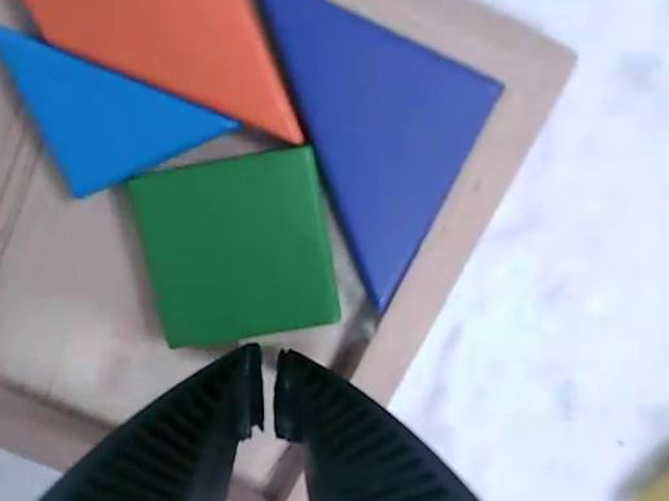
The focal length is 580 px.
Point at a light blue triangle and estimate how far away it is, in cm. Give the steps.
Location: (108, 127)
Edge pixels: (68, 185), (114, 72)
Size in the image = sqrt((114 - 68)^2 + (185 - 72)^2) = 122 px
Actual size ≈ 2.2 cm
Depth = focal length * actual size / size in the image = 580 * 2.2 / 122 = 10.5 cm
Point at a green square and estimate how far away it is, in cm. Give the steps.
Location: (234, 233)
Edge pixels: (147, 265), (326, 231)
Size in the image = sqrt((326 - 147)^2 + (265 - 231)^2) = 182 px
Actual size ≈ 3.4 cm
Depth = focal length * actual size / size in the image = 580 * 3.4 / 182 = 10.8 cm
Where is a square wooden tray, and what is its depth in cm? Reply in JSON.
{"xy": [10, 280], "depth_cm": 11.9}
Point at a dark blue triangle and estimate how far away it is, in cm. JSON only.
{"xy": [392, 111], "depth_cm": 10.1}
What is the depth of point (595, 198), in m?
0.112
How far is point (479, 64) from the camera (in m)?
0.099
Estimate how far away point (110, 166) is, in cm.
10.5
